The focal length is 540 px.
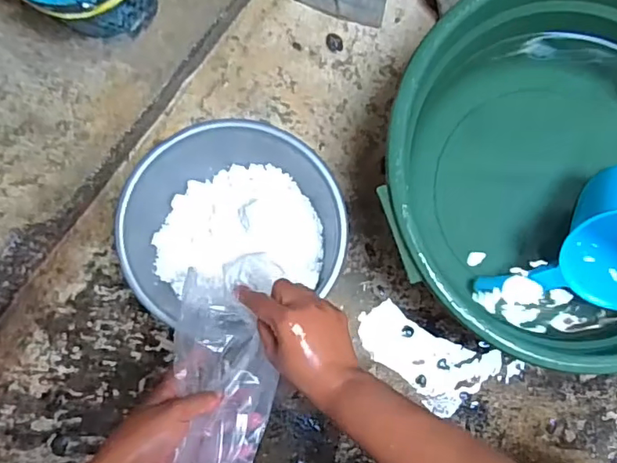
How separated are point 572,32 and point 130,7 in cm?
51.3

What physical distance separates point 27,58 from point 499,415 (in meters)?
0.72

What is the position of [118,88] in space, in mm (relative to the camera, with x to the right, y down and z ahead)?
(-217, -164, 710)

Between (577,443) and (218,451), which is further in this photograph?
(577,443)

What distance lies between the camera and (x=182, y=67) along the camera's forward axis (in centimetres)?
71.3

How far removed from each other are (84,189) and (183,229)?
131mm

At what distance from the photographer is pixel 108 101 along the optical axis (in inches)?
27.88

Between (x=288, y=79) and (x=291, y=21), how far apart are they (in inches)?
2.96

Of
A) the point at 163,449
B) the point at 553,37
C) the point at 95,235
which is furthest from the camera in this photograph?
the point at 95,235

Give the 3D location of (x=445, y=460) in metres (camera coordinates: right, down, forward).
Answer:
(0.097, 0.162, 0.359)

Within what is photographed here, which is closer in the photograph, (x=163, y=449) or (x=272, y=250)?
(x=163, y=449)

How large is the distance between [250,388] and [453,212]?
34.5 cm

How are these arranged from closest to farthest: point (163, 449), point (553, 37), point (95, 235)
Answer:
1. point (163, 449)
2. point (553, 37)
3. point (95, 235)

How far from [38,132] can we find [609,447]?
814 millimetres

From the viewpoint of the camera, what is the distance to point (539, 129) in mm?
677

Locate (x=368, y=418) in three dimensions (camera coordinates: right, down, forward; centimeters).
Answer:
(4.8, 14.7, 41.1)

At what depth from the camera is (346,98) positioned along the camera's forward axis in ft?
2.41

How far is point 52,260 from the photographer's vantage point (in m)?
0.70

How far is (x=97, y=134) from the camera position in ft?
2.31

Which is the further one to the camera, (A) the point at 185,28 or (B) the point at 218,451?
(A) the point at 185,28

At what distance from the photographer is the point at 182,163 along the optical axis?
658 millimetres

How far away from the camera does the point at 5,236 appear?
0.69 m

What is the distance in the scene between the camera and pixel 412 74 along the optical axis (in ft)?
1.80
